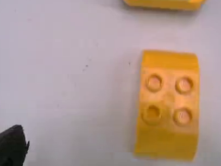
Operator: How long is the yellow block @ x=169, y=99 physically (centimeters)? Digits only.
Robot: 5.9
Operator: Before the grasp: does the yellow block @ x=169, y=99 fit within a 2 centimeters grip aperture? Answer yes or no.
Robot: No.
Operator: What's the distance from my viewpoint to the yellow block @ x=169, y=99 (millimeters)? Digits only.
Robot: 110
